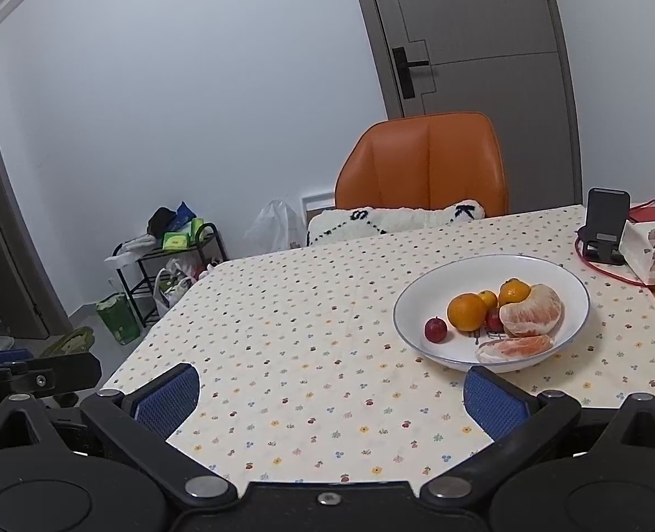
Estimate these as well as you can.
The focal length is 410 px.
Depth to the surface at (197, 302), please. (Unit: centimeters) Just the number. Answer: 67.6
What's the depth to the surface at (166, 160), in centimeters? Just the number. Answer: 207.1
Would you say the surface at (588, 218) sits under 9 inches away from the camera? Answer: no
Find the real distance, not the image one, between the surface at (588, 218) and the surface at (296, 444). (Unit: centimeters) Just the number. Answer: 47.5
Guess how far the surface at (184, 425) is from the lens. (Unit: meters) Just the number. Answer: 0.394
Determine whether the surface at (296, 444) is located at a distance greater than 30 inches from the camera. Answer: no
